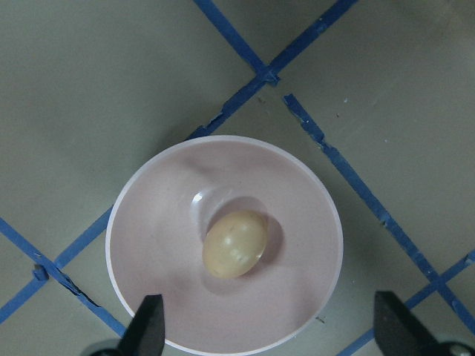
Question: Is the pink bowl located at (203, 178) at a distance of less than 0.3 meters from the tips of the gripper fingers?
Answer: yes

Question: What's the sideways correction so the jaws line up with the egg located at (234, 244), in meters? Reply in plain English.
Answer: Compared with the fingertips, the egg located at (234, 244) sits off to the side by 0.016 meters left.

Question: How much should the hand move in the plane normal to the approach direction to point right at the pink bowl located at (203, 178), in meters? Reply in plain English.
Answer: In the tool frame, pointing the fingers straight at the pink bowl located at (203, 178) calls for a shift of 0.040 meters left and 0.047 meters up.

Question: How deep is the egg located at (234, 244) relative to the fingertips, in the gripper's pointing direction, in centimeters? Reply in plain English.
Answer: Looking down the gripper's axis, the fingertips are behind the egg located at (234, 244) by 8.5 centimeters.

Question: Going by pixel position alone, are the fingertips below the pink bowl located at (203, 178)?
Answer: Yes.

